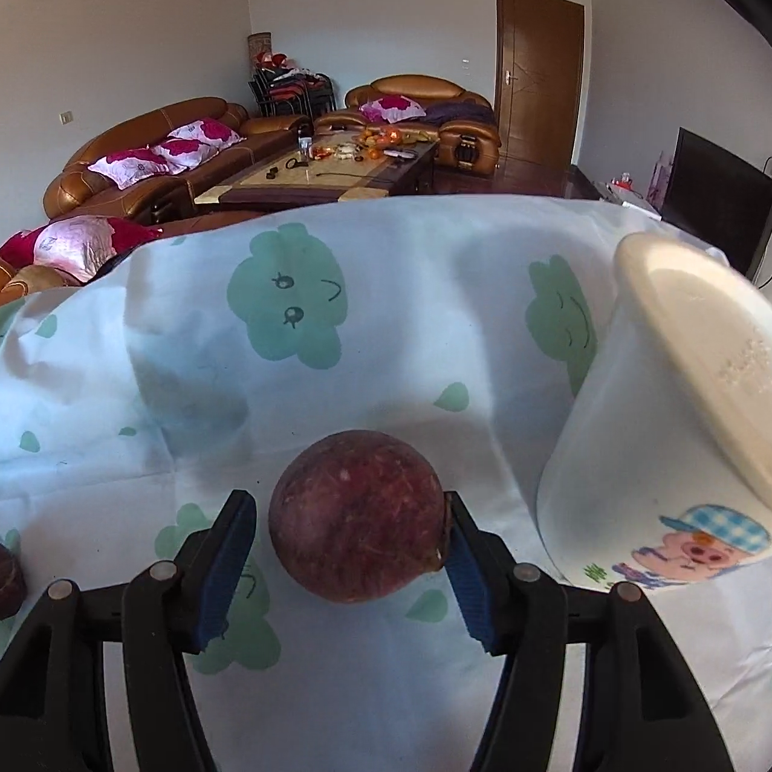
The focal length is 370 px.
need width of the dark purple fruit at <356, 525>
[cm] roughly 5.0 centimetres
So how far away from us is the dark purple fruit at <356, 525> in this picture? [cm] roughly 8.9 centimetres
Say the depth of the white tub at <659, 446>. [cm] roughly 5.4 centimetres
